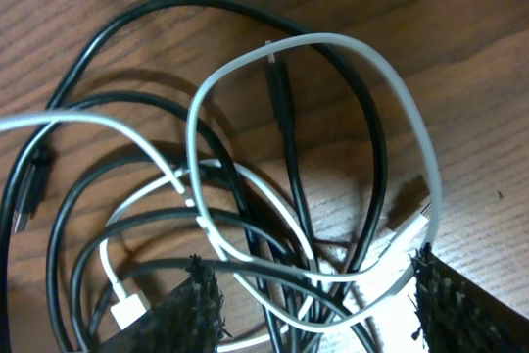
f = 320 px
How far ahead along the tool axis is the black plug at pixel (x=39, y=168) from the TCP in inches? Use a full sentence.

Along the tool axis, the black plug at pixel (x=39, y=168) sits beyond the tool tip by 2.4 inches.

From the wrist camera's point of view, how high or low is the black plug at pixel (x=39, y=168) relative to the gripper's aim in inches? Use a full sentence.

For the arm to point straight at the black plug at pixel (x=39, y=168), its up/down shift in the gripper's own frame is 0.5 inches up.

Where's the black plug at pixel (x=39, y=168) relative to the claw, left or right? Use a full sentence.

To bring the tool in line with the black plug at pixel (x=39, y=168), nudge it left.

